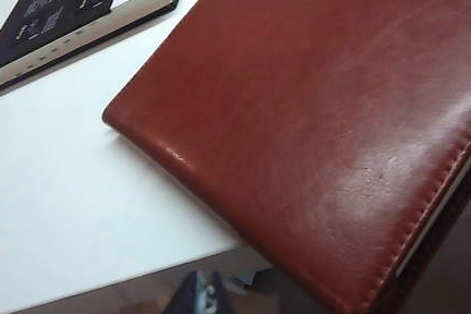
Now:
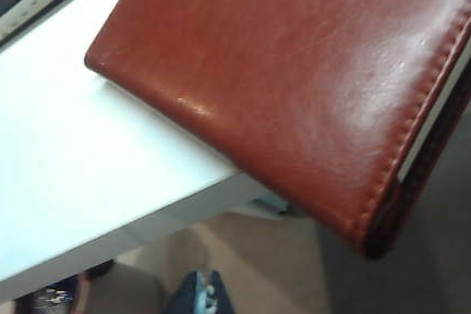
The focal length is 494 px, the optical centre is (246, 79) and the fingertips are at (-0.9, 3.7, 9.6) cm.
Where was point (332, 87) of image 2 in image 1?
[343, 181]
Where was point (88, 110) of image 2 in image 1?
[97, 163]
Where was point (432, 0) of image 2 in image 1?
[439, 119]
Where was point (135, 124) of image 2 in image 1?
[143, 185]
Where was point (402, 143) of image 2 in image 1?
[404, 242]
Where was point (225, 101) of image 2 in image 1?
[241, 178]
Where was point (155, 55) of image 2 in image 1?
[176, 122]
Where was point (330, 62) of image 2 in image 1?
[344, 158]
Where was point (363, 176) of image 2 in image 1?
[366, 267]
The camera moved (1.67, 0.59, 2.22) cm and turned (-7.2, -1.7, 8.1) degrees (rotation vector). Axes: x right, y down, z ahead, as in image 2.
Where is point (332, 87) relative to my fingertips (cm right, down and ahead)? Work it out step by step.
Match in image 1: (343, 181)
Lens distortion: small
Corrected for the turn = (343, 181) rotated by (7.2, 1.7, -8.1) degrees = (366, 103)
Shift in x = 366 - 332 = 34 px
Pixels from centre = 366 - 246 = 120 px
Depth = (focal length * move right - pixels from centre * move ahead) / shift = (494 * 1.67 - 120 * 2.22) / 34 = (824.98 - 266.4) / 34 = 558.58 / 34 = 16.4 cm
Right of the camera = (x - centre x) * depth / focal length = (332 - 246) * 16.4 / 494 = 2.9 cm
Down from the camera = (y - centre y) * depth / focal length = (87 - 79) * 16.4 / 494 = 0.3 cm
Offset = (right, down, depth) - fingertips = (2.9, 0.3, 16.4) - (-0.9, 3.7, 9.6) = (3.8, -3.4, 6.8) cm
Would closing now pinch that exact spot? no
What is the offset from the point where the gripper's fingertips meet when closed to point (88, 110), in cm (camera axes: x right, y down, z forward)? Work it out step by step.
Match in image 1: (97, 163)
Lens distortion: small
Corrected for the turn = (97, 163) rotated by (7.2, 1.7, -8.1) degrees = (124, 118)
Shift in x = 124 - 88 = 36 px
Pixels from centre = 124 - 246 = -122 px
Depth = (focal length * move right - pixels from centre * move ahead) / shift = (494 * 1.67 - (-122) * 2.22) / 36 = (824.98 - (-270.84)) / 36 = 1095.82 / 36 = 30.4 cm
Right of the camera = (x - centre x) * depth / focal length = (88 - 246) * 30.4 / 494 = -9.7 cm
Down from the camera = (y - centre y) * depth / focal length = (110 - 79) * 30.4 / 494 = 1.9 cm
Offset = (right, down, depth) - fingertips = (-9.7, 1.9, 30.4) - (-0.9, 3.7, 9.6) = (-8.8, -1.8, 20.8) cm
Would closing now pinch that exact spot? no
